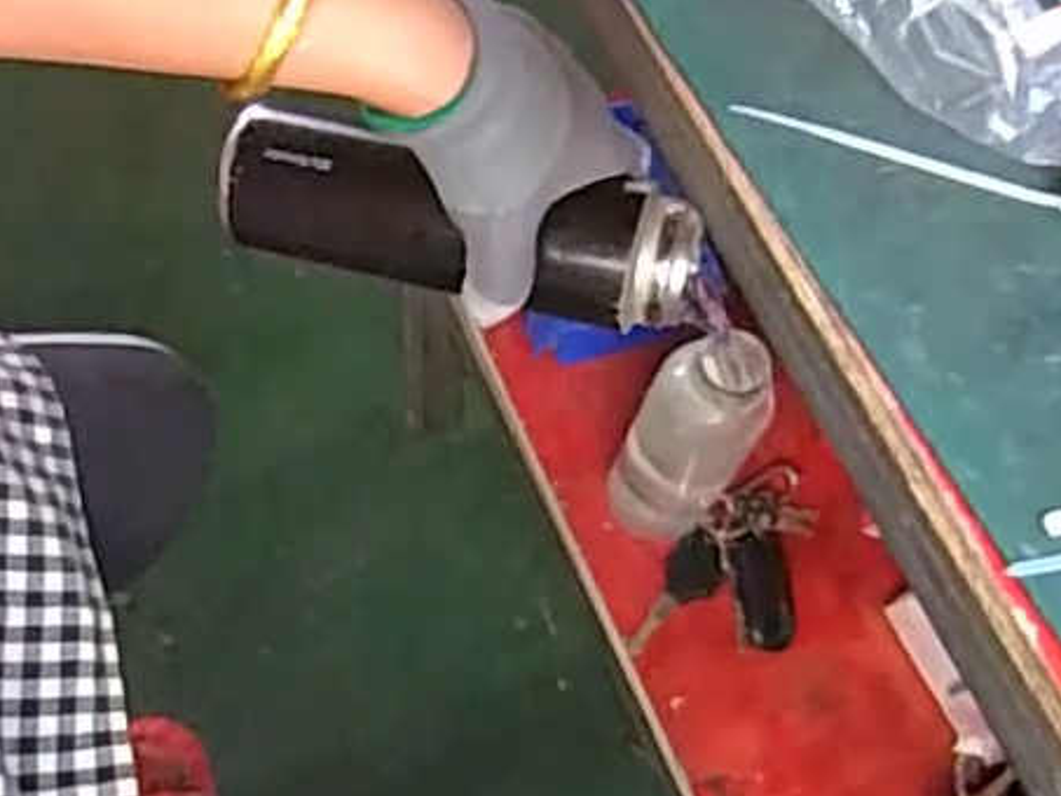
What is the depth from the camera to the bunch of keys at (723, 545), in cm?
75.2
